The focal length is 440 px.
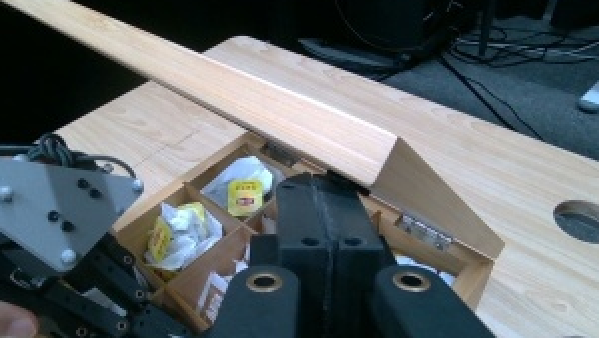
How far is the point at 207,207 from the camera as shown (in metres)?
0.341

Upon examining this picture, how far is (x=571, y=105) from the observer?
158.9 cm

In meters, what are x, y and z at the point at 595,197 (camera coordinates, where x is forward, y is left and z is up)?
(0.408, -0.269, -0.026)

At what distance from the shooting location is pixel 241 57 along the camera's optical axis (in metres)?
0.664

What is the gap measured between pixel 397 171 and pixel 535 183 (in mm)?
392

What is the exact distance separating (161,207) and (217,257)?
2.77 inches

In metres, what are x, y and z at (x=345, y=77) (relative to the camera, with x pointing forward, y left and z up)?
(0.596, -0.061, 0.124)

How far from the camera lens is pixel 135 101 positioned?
593mm

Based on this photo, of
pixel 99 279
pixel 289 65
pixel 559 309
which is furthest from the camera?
pixel 289 65

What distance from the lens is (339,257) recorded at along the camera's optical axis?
3.00 inches

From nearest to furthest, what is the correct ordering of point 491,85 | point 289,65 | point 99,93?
point 289,65 < point 99,93 < point 491,85

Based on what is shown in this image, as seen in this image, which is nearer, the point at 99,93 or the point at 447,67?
the point at 99,93

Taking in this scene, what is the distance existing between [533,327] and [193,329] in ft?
0.793

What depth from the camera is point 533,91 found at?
1668 millimetres

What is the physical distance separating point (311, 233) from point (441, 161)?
404 millimetres

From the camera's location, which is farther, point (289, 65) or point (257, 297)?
point (289, 65)

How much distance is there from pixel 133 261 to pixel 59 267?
0.280 ft

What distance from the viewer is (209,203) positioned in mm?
338

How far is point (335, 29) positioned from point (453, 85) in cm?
52.4

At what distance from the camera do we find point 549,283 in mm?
345

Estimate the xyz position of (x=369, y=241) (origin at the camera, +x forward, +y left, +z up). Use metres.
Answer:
(0.079, -0.013, -0.013)

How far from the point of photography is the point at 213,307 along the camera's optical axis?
289 millimetres

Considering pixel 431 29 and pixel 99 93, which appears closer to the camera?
pixel 99 93
